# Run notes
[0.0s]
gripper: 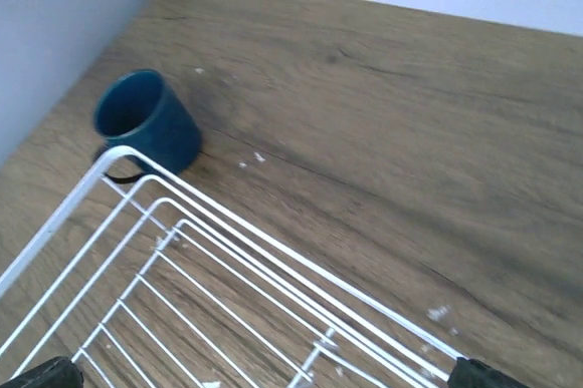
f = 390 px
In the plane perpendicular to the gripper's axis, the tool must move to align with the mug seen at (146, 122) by 11.5 cm left and 1.5 cm up.
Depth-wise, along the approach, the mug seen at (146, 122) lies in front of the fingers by 31.8 cm.
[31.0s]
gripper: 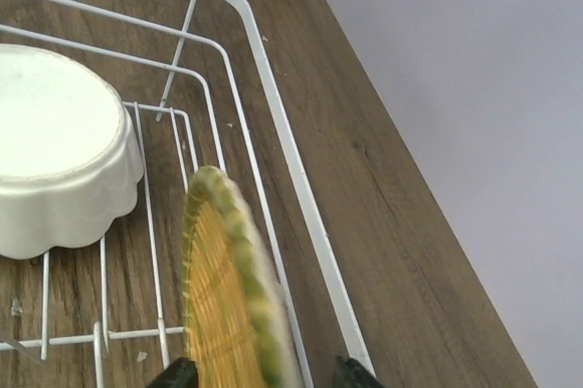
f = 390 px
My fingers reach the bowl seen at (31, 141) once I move 12.2 cm left, 3.3 cm up and 13.2 cm forward.
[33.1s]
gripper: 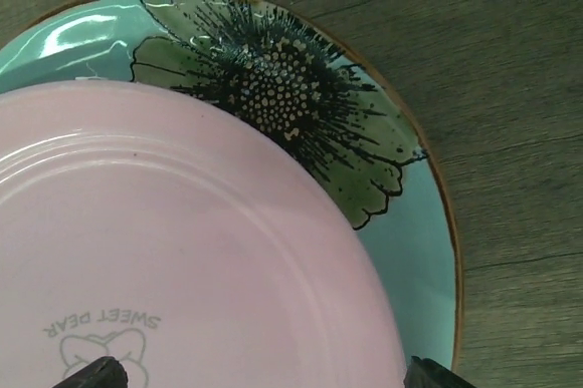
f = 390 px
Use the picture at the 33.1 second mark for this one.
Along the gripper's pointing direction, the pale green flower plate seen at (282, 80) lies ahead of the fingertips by 6.3 cm.
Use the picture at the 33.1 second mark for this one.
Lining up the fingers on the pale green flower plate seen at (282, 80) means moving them 0.5 cm right and 6.5 cm up.
